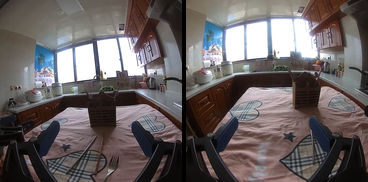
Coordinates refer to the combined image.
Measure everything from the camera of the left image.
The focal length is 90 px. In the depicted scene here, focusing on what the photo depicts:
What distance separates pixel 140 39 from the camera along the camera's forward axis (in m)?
1.10

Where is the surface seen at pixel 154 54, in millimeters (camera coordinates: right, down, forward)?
(872, -521, 878)

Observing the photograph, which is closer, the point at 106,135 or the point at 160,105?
the point at 106,135

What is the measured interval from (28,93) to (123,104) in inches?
65.94

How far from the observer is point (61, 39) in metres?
1.98

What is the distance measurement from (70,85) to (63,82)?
0.43m

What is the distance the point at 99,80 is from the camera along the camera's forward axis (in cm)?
208.3

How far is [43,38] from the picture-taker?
161.3 cm

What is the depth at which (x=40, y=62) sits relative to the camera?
6.409 feet

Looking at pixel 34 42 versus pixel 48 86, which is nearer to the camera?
pixel 34 42

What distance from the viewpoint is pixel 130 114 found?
1.737ft

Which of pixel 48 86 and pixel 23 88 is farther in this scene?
pixel 48 86

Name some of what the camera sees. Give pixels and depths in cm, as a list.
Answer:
- metal fork (111,166): 16.6 cm
- sink faucet (101,83): 197.1 cm
- wooden slatted utensil holder (102,115): 42.9 cm
- pink tablecloth (121,140): 28.8 cm
- kettle (152,83): 128.1 cm
- metal chopstick (82,153): 23.9 cm

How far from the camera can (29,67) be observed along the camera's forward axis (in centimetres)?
147.2

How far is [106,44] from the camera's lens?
218.1 cm

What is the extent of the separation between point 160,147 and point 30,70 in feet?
6.89

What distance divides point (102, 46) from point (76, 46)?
783 millimetres

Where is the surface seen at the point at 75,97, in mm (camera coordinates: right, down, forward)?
(-304, 134, 1709)
